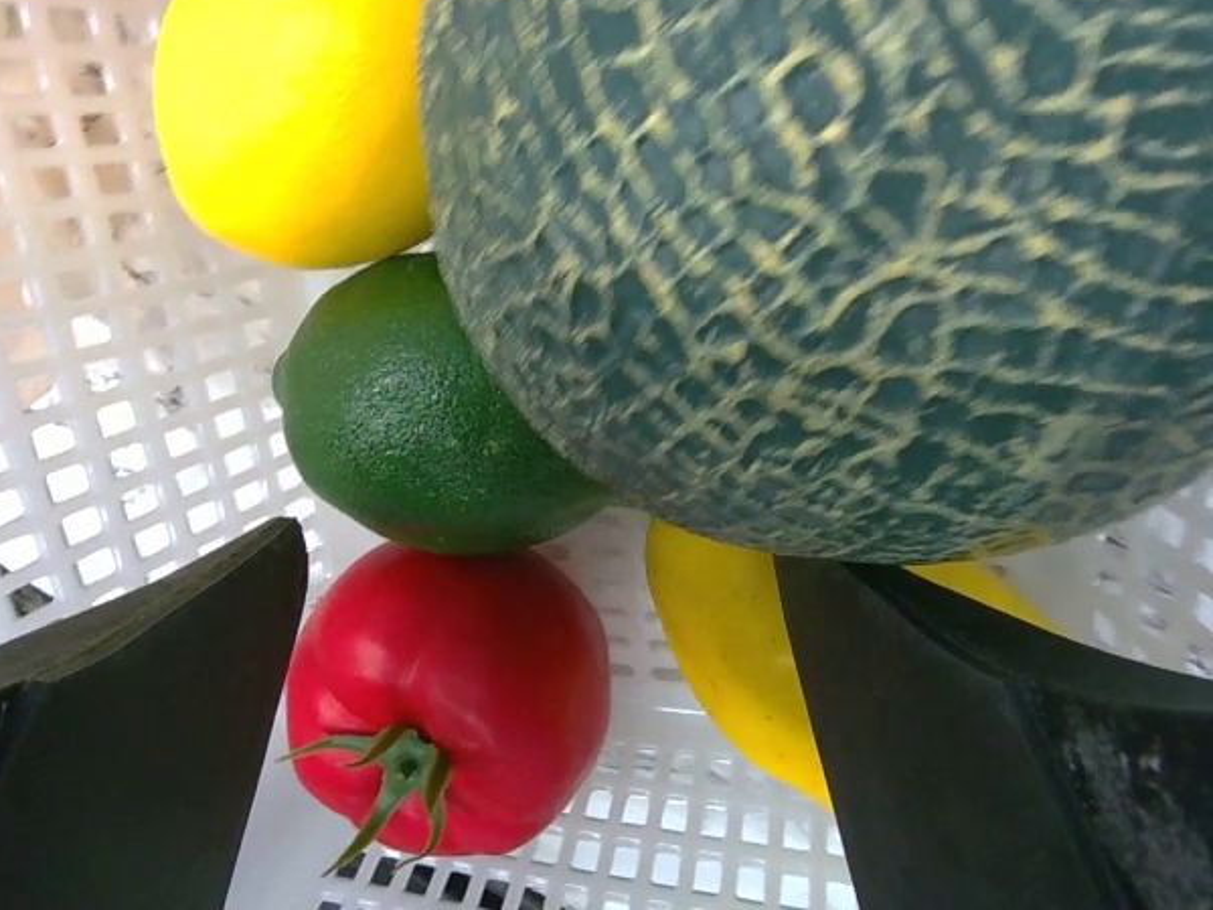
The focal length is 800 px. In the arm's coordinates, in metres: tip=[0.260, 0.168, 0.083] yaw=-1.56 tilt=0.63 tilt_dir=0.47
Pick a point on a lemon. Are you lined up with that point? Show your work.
Lemon: pixel (302, 100)
Spot straight below the gripper: (545, 523)
Gap right in the picture ≈ -0.036 m
Gap up in the picture ≈ 0.075 m
Picture right, in the arm's axes = (cos(yaw), sin(yaw)) = (cos(-1.56), sin(-1.56)) = (0.011, -1.000)
Picture up, in the arm's axes = (-sin(yaw), cos(yaw)) = (1.000, 0.011)
Move = gap right × picture right + gap up × picture up = -0.036 × (0.011, -1.000) + 0.075 × (1.000, 0.011) = (0.075, 0.037) m
Goal = tip + move = (0.260, 0.168) + (0.075, 0.037) = (0.335, 0.205) m
Length of the move = √(0.075² + 0.037²) = 0.084 m
Lined up (within 0.02 m)? 0.084 ≥ 0.02, so no
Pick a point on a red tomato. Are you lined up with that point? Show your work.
Red tomato: pixel (448, 698)
Spot straight below the gripper: (545, 523)
Gap right in the picture ≈ -0.019 m
Gap up in the picture ≈ -0.039 m
Picture right, in the arm's axes = (cos(yaw), sin(yaw)) = (cos(-1.56), sin(-1.56)) = (0.011, -1.000)
Picture up, in the arm's axes = (-sin(yaw), cos(yaw)) = (1.000, 0.011)
Move = gap right × picture right + gap up × picture up = -0.019 × (0.011, -1.000) + (-0.039) × (1.000, 0.011) = (-0.039, 0.019) m
Goal = tip + move = (0.260, 0.168) + (-0.039, 0.019) = (0.221, 0.187) m
Length of the move = √((-0.039)² + 0.019²) = 0.043 m
Lined up (within 0.02 m)? 0.043 ≥ 0.02, so no
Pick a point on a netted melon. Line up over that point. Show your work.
Netted melon: pixel (829, 242)
Spot straight below the gripper: (545, 523)
Gap right in the picture ≈ 0.047 m
Gap up in the picture ≈ 0.059 m
Picture right, in the arm's axes = (cos(yaw), sin(yaw)) = (cos(-1.56), sin(-1.56)) = (0.011, -1.000)
Picture up, in the arm's axes = (-sin(yaw), cos(yaw)) = (1.000, 0.011)
Move = gap right × picture right + gap up × picture up = 0.047 × (0.011, -1.000) + 0.059 × (1.000, 0.011) = (0.060, -0.046) m
Goal = tip + move = (0.260, 0.168) + (0.060, -0.046) = (0.320, 0.122) m
Length of the move = √(0.060² + (-0.046)²) = 0.076 m
Lined up already (within 0.02 m)? 0.076 ≥ 0.02, so no
